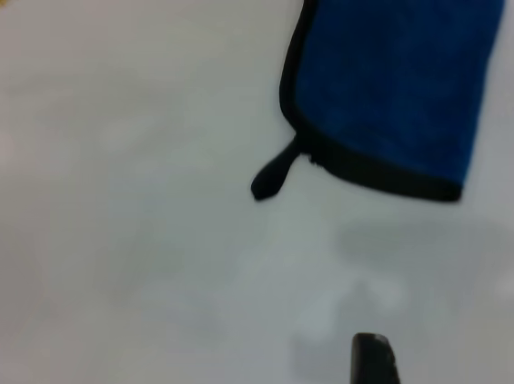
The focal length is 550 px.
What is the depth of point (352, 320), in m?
0.32
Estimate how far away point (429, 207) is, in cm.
31.7
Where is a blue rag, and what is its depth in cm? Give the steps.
Pixel: (397, 90)
Edges: (279, 99), (481, 101)
Span in the image = sqrt((481 - 279)^2 + (101 - 99)^2) = 202 px
Real span: about 11.5 cm
Distance = focal length * real span / span in the image = 550 * 11.5 / 202 = 31.3 cm
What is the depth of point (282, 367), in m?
0.32
